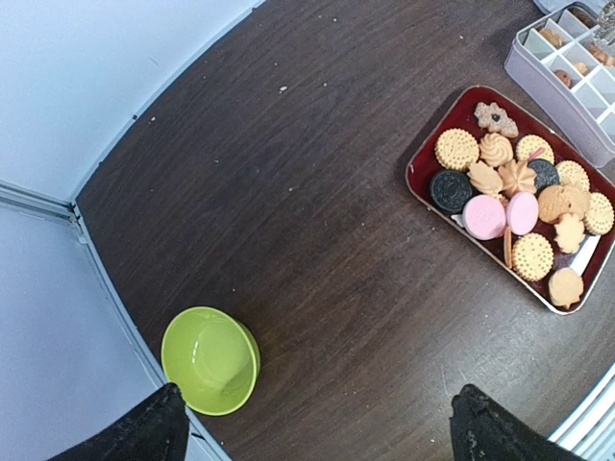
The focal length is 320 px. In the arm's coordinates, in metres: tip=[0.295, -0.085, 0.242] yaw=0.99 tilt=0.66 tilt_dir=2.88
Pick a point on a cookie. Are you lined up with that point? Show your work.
Cookie: pixel (457, 151)
Spot straight below the gripper: (373, 337)
Gap right in the image ≈ 0.098 m
Gap up in the image ≈ 0.188 m
Image right, in the arm's axes = (cos(yaw), sin(yaw)) = (cos(0.99), sin(0.99)) = (0.549, 0.836)
Image up, in the arm's axes = (-sin(yaw), cos(yaw)) = (-0.836, 0.549)
Move = gap right · image right + gap up · image up = 0.098 · (0.549, 0.836) + 0.188 · (-0.836, 0.549) = (-0.103, 0.185) m
New position = tip + move = (0.295, -0.085) + (-0.103, 0.185) = (0.192, 0.100) m
Distance to move = √((-0.103)² + 0.185²) = 0.212 m
Lined up (within 0.02 m)? 0.212 ≥ 0.02, so no
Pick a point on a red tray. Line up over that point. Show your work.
Red tray: pixel (424, 165)
Spot straight below the gripper: (373, 337)
Gap right in the image ≈ 0.060 m
Gap up in the image ≈ 0.176 m
Image right, in the arm's axes = (cos(yaw), sin(yaw)) = (cos(0.99), sin(0.99)) = (0.549, 0.836)
Image up, in the arm's axes = (-sin(yaw), cos(yaw)) = (-0.836, 0.549)
Move = gap right · image right + gap up · image up = 0.060 · (0.549, 0.836) + 0.176 · (-0.836, 0.549) = (-0.114, 0.147) m
New position = tip + move = (0.295, -0.085) + (-0.114, 0.147) = (0.181, 0.062) m
Distance to move = √((-0.114)² + 0.147²) = 0.186 m
Already lined up (within 0.02 m)? 0.186 ≥ 0.02, so no
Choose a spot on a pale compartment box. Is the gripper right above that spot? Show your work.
Pale compartment box: pixel (581, 109)
Spot straight below the gripper: (373, 337)
Gap right in the image ≈ 0.248 m
Gap up in the image ≈ 0.222 m
Image right, in the arm's axes = (cos(yaw), sin(yaw)) = (cos(0.99), sin(0.99)) = (0.549, 0.836)
Image up, in the arm's axes = (-sin(yaw), cos(yaw)) = (-0.836, 0.549)
Move = gap right · image right + gap up · image up = 0.248 · (0.549, 0.836) + 0.222 · (-0.836, 0.549) = (-0.049, 0.329) m
New position = tip + move = (0.295, -0.085) + (-0.049, 0.329) = (0.246, 0.244) m
Distance to move = √((-0.049)² + 0.329²) = 0.333 m
Lined up (within 0.02 m)? 0.333 ≥ 0.02, so no
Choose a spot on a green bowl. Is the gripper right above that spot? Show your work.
Green bowl: pixel (209, 352)
Spot straight below the gripper: (373, 337)
Gap right in the image ≈ -0.178 m
Gap up in the image ≈ -0.025 m
Image right, in the arm's axes = (cos(yaw), sin(yaw)) = (cos(0.99), sin(0.99)) = (0.549, 0.836)
Image up, in the arm's axes = (-sin(yaw), cos(yaw)) = (-0.836, 0.549)
Move = gap right · image right + gap up · image up = -0.178 · (0.549, 0.836) + (-0.025) · (-0.836, 0.549) = (-0.077, -0.163) m
New position = tip + move = (0.295, -0.085) + (-0.077, -0.163) = (0.218, -0.248) m
Distance to move = √((-0.077)² + (-0.163)²) = 0.180 m
Lined up (within 0.02 m)? 0.180 ≥ 0.02, so no
